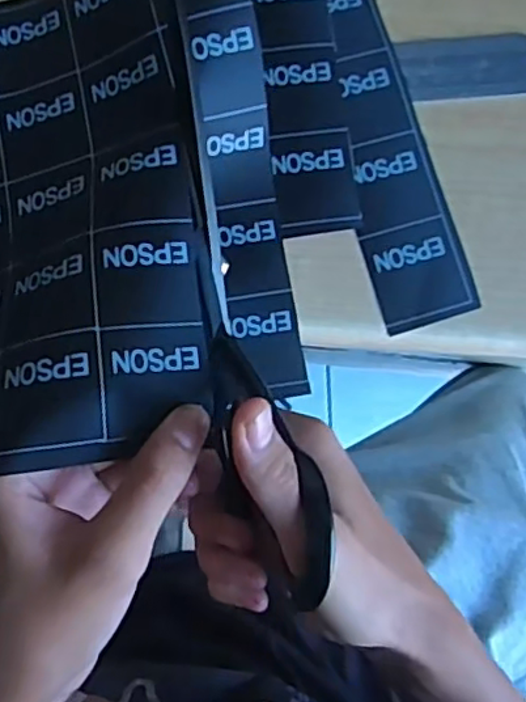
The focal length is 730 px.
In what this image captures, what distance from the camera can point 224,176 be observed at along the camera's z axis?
0.307 m

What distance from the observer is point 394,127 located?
12.85 inches

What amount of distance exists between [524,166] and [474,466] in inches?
12.99

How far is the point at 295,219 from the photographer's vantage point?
0.316 m

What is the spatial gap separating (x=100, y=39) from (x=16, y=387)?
0.493 ft

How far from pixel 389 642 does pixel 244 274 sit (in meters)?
0.153

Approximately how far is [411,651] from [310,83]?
0.767 feet

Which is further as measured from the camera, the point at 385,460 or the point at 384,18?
the point at 385,460

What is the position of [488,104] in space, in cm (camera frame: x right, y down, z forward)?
(10.1, -11.2, 33.5)

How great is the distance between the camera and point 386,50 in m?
0.329

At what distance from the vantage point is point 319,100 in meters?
0.322

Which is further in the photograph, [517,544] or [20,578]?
[517,544]

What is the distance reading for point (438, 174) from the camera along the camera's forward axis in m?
0.329

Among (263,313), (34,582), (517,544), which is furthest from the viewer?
(517,544)

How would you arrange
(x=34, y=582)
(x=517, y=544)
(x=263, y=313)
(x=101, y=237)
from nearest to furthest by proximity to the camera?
(x=34, y=582) → (x=101, y=237) → (x=263, y=313) → (x=517, y=544)

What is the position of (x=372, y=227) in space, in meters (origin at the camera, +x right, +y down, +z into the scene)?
(0.047, -0.055, 0.321)

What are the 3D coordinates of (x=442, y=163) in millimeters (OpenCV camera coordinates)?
(79, -84, 330)

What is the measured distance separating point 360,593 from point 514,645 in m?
0.323

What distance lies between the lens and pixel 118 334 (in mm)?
256

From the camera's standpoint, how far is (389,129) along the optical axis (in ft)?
1.068

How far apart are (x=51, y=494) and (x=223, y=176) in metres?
0.148

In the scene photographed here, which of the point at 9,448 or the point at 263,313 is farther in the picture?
the point at 263,313

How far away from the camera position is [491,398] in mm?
701
